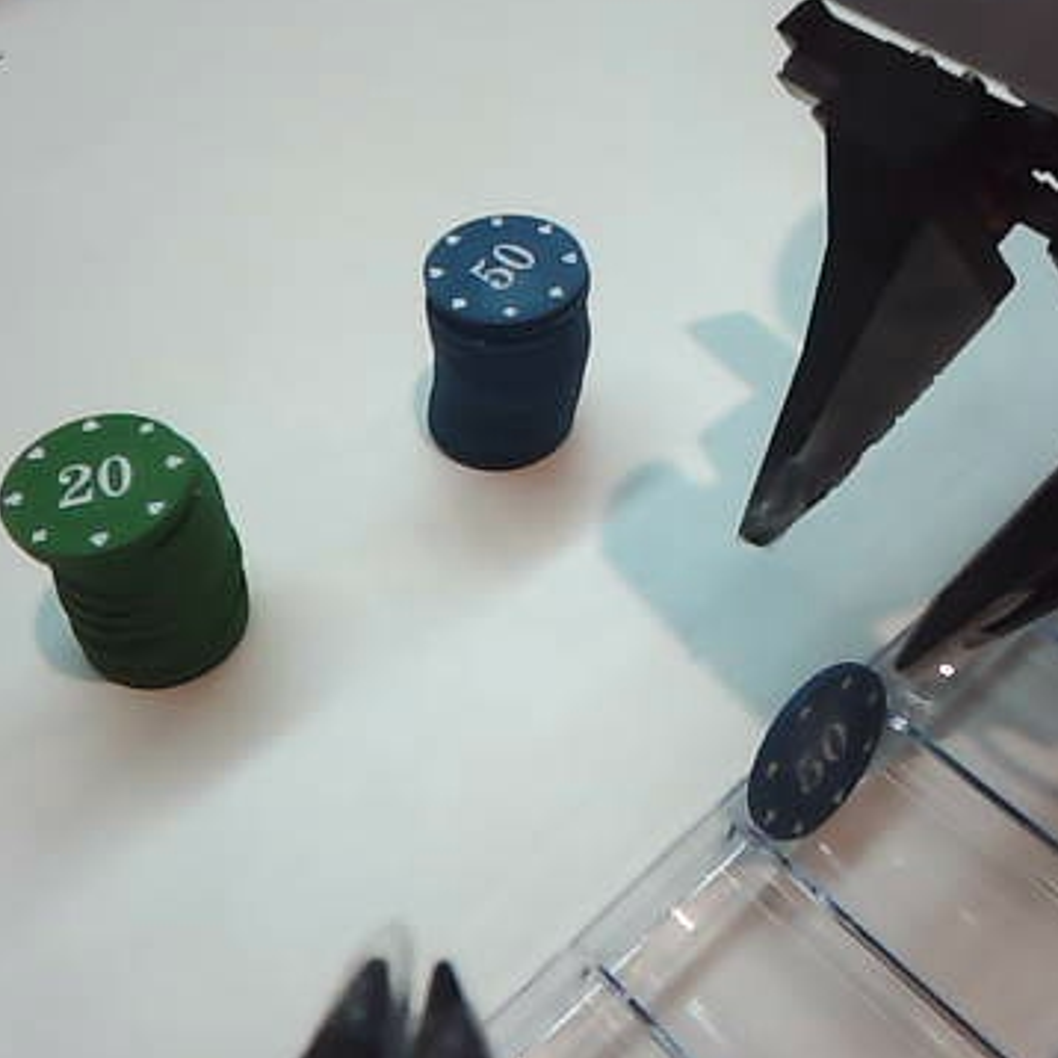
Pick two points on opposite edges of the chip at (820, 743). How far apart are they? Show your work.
True size ≈ 3.7 cm
Edges: (762, 831), (870, 669)
Size in pixels = sqrt((870 - 762)^2 + (831 - 669)^2) = 195 px
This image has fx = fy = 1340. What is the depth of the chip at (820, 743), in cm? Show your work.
Depth = focal length * true size / size in pixels = 1340 * 3.7 / 195 = 25.4 cm
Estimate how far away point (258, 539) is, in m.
0.33
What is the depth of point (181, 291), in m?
0.39
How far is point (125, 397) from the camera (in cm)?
35.8
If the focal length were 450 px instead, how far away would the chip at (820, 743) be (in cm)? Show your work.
Depth = focal length * true size / size in pixels = 450 * 3.7 / 195 = 8.5 cm
